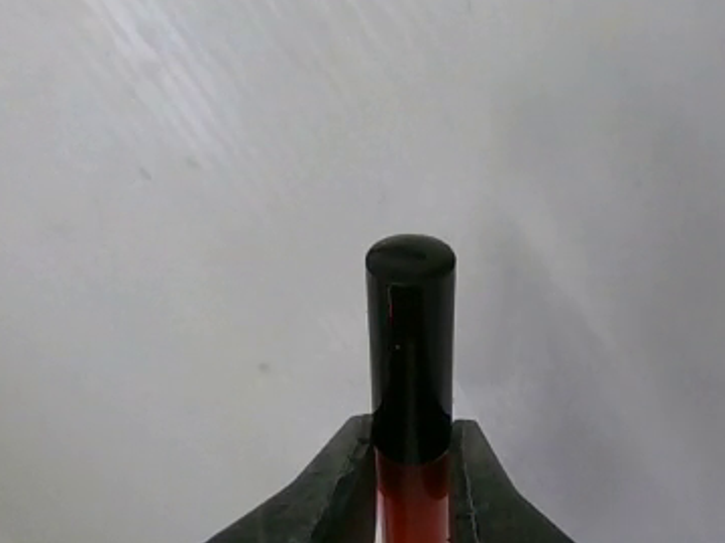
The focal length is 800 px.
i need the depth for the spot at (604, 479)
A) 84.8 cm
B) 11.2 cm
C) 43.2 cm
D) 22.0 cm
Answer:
D)
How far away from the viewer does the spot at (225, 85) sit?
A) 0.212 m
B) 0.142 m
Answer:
A)
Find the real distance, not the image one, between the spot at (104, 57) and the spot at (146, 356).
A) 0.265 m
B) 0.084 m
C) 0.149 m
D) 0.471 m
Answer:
B)
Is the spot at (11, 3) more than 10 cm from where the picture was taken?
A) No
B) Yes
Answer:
B)
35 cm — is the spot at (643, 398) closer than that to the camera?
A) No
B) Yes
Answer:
B)
